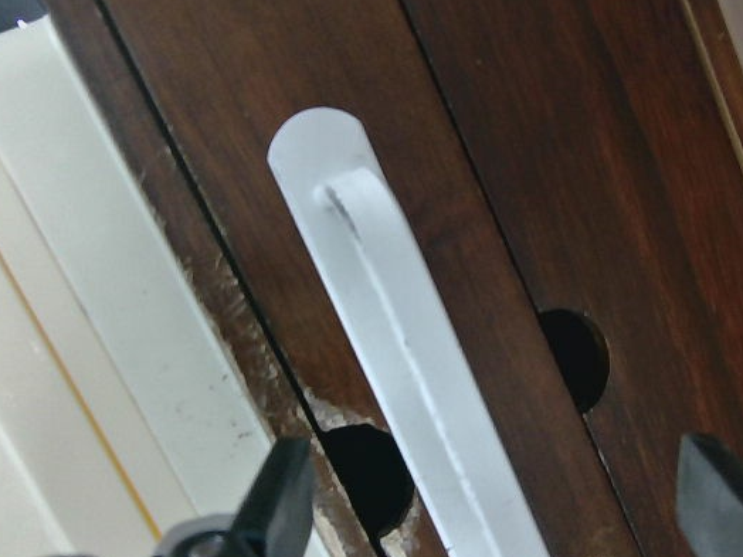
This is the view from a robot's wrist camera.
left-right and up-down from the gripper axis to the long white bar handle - Left by 35 millimeters and up by 47 millimeters
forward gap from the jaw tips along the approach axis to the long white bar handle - 21 millimeters
